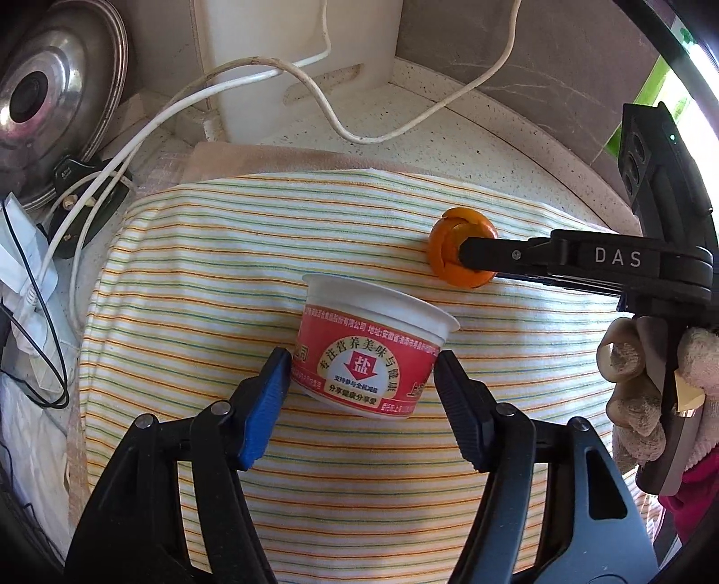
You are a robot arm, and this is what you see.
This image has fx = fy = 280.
> Between the striped cloth located at x=315, y=233 and the point at x=438, y=483, which is nearer the lens?
point at x=438, y=483
> Find the depth of the orange peel located at x=443, y=241. [meters] Number only.
0.156
> depth from camera for the point at x=506, y=294
[meters] Number only.
0.180
